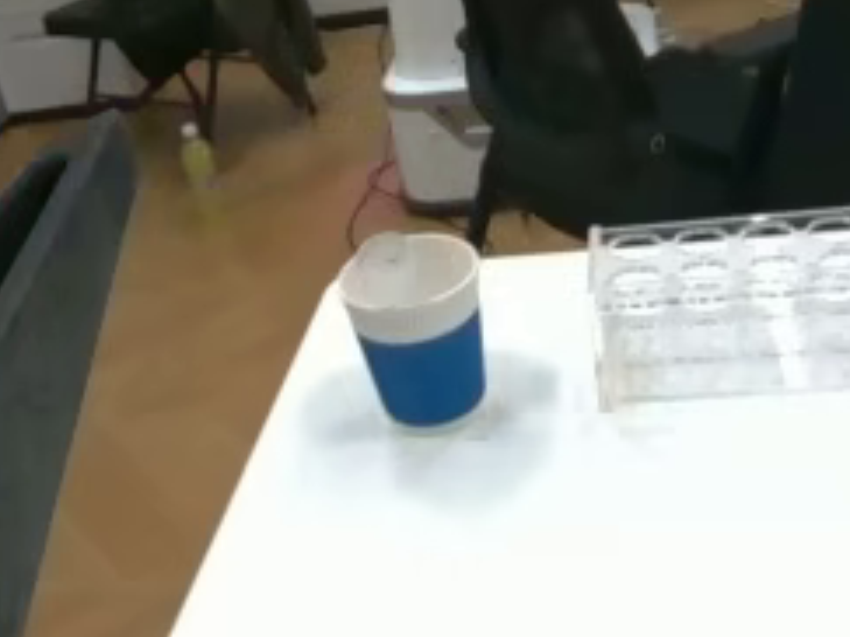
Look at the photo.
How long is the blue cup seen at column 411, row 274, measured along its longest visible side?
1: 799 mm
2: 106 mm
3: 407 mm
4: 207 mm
2
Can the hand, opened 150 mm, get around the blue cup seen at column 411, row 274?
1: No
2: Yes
2
